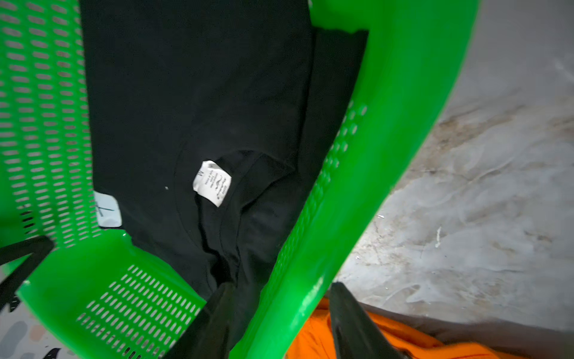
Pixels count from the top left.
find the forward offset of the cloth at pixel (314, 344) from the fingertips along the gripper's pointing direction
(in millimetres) 55
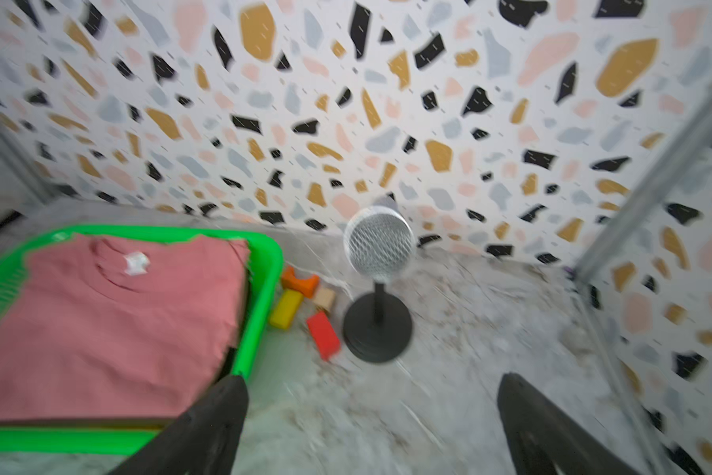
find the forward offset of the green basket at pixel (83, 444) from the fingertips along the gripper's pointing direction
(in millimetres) 66
